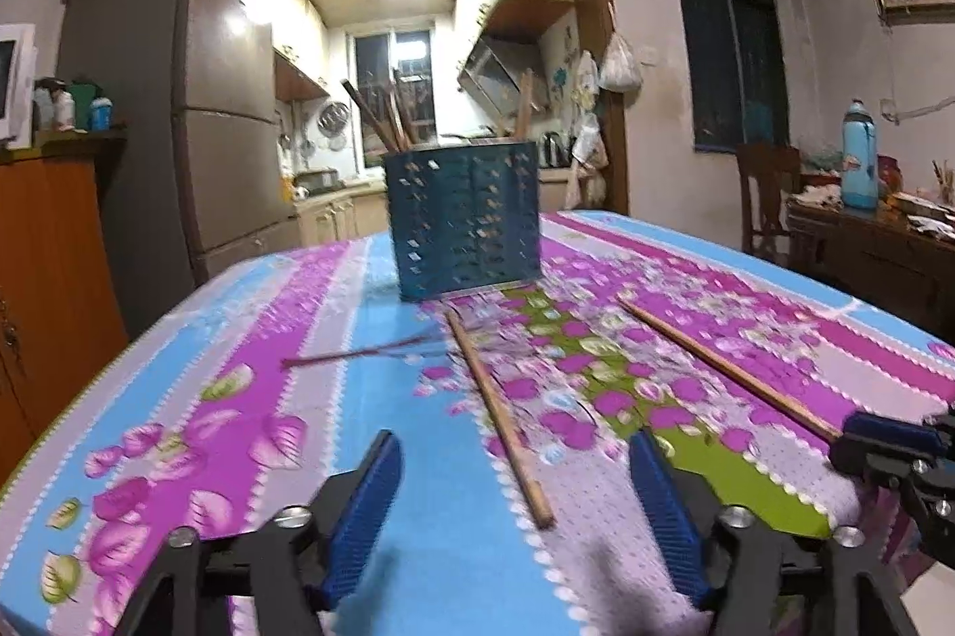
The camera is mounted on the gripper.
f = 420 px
Can you tell me if the blue utensil holder located at (x=463, y=205) is narrow enough for a gripper that opens to 8 in? Return a boolean. True
Determine if the blue utensil holder located at (x=463, y=205) sits right or left of the tall fridge located at (x=193, y=199) in the picture. Right
If the robot picked up the tall fridge located at (x=193, y=199) and set it down at the blue utensil holder located at (x=463, y=205), would the object move farther from the camera or closer to the camera? Closer
